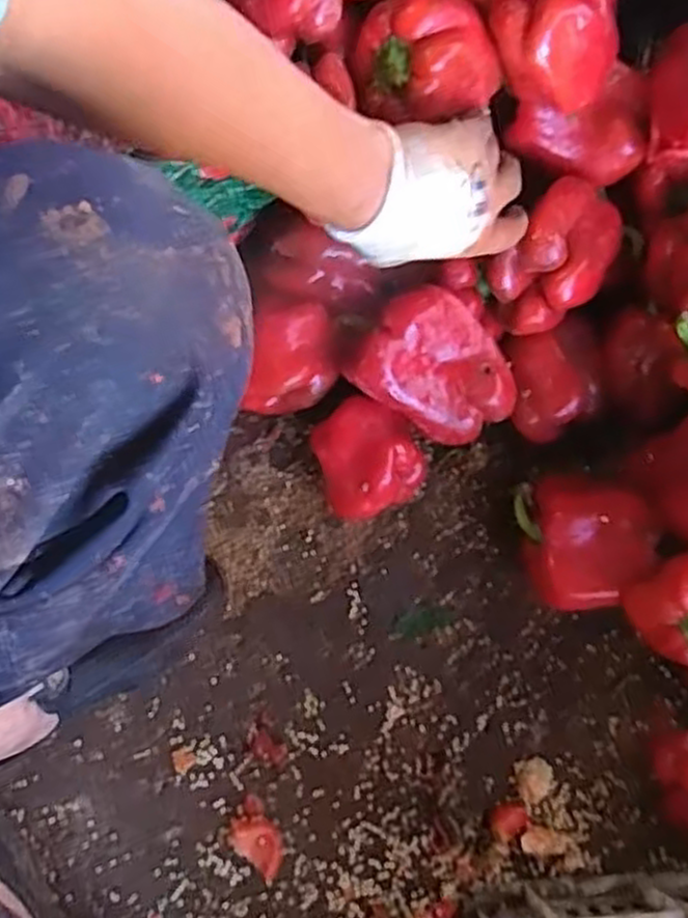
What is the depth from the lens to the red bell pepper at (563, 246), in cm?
63.2
